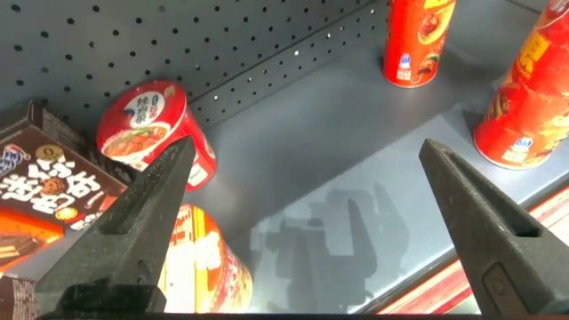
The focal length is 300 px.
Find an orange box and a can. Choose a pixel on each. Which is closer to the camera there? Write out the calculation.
Orange box: pixel (28, 234), depth ≈ 32.9 cm
Can: pixel (420, 17), depth ≈ 29.4 cm
Comparison: 29.4 < 32.9
Closer: can
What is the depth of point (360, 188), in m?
0.318
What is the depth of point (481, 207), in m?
0.085
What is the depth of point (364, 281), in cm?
26.7
